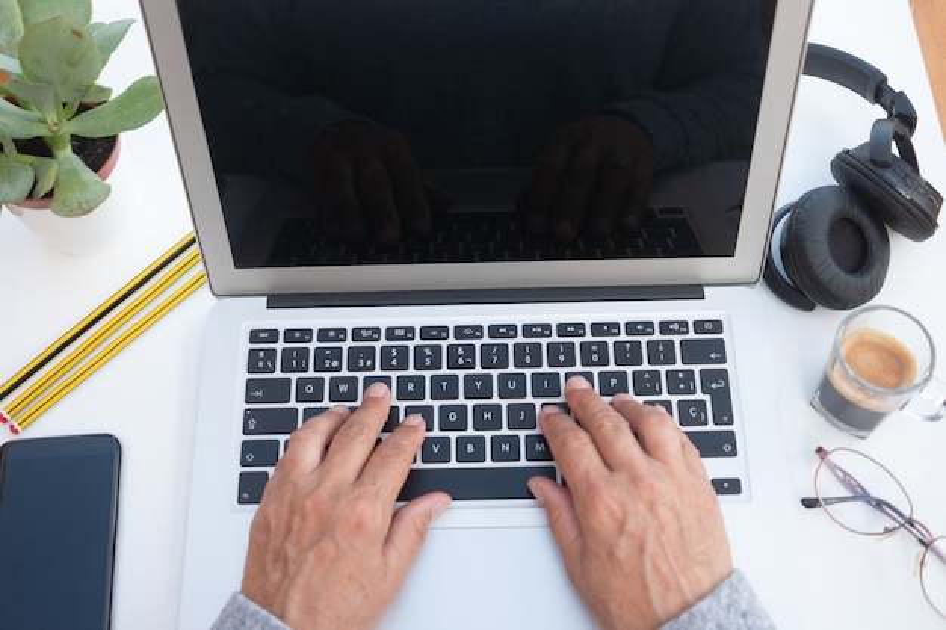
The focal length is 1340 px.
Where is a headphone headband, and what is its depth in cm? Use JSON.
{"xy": [860, 82], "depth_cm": 83.7}
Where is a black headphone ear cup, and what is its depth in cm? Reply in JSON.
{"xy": [834, 248], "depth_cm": 79.9}
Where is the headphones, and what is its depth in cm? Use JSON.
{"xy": [857, 207], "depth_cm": 80.0}
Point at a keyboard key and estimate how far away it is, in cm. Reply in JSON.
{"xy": [475, 482], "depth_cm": 74.2}
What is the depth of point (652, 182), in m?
0.74
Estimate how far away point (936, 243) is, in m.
0.82
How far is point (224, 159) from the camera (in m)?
0.72
